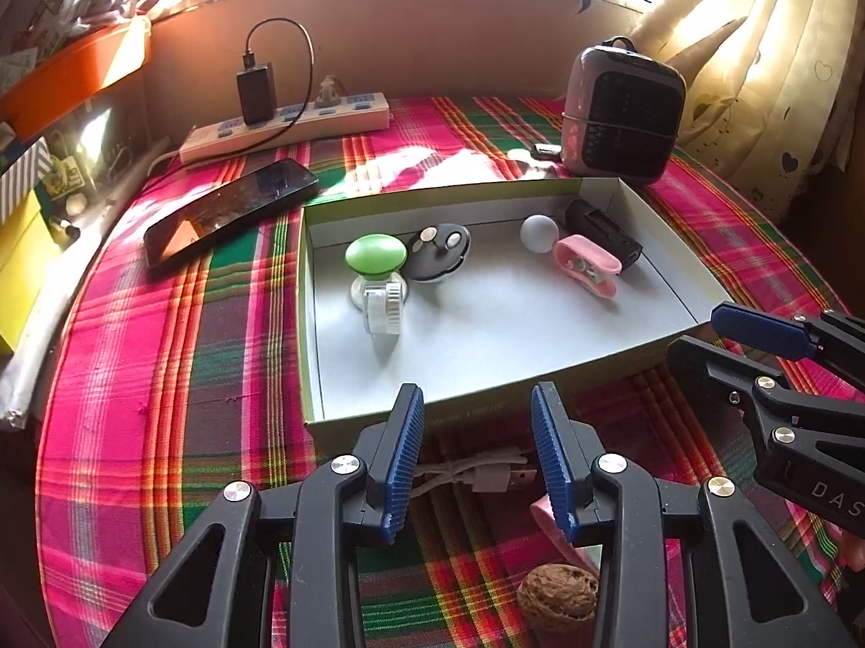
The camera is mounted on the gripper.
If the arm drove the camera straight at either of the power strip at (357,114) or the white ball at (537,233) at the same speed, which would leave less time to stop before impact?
the white ball
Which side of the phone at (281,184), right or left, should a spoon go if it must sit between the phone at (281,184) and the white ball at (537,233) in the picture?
right
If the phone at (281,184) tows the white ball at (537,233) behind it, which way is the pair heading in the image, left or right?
left
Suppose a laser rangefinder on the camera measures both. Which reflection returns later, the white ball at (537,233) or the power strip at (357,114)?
the power strip
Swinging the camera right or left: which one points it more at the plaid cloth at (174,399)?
left
